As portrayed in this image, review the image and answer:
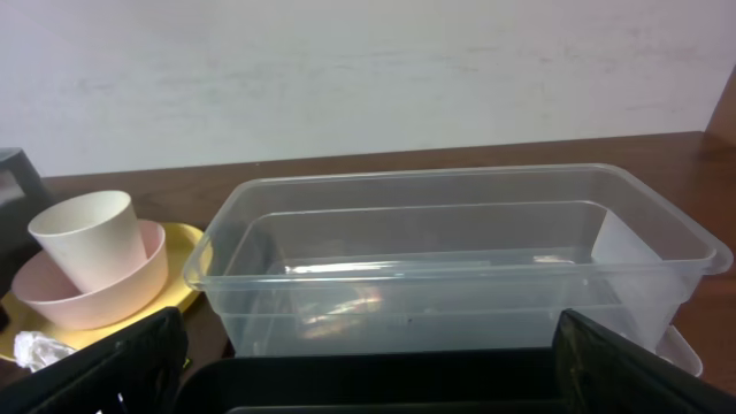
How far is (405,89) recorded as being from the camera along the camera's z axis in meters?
0.587

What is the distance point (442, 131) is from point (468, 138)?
4.8 cm

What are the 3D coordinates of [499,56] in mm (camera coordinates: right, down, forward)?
(207, -227, 568)

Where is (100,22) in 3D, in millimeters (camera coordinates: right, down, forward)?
(-374, -259, 523)

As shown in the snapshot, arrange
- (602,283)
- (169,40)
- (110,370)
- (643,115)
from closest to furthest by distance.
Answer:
(110,370) → (602,283) → (169,40) → (643,115)

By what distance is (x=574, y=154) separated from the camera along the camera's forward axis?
590 millimetres

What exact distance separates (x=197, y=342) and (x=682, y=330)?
1.247 feet

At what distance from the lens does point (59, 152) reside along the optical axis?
616mm

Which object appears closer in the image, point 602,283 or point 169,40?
point 602,283

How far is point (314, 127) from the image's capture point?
2.012 ft

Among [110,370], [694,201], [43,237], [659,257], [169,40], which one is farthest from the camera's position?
[169,40]

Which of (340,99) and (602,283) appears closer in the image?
(602,283)

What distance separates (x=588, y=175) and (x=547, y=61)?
1.128ft

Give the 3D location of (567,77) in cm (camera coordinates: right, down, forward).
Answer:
(32.2, -20.3, 58.7)

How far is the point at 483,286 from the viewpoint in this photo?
217 millimetres

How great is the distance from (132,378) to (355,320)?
0.171 metres

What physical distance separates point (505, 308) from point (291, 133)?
0.477 meters

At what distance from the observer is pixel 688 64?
0.583 meters

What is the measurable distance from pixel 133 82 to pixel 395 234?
485 millimetres

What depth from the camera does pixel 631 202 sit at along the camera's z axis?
0.916 ft

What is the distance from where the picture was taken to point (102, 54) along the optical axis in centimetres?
54.3

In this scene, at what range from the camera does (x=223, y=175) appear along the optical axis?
59.4 centimetres

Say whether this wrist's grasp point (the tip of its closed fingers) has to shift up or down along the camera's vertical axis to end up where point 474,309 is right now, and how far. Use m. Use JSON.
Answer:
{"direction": "down", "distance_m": 0.029}

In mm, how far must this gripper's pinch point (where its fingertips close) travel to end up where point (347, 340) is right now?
162

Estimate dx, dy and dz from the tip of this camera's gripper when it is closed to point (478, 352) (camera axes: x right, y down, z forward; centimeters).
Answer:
(6.9, 5.4, 12.9)

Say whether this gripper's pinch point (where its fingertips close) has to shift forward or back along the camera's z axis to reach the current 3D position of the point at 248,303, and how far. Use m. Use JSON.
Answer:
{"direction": "forward", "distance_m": 0.135}

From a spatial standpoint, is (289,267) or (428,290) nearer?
(428,290)
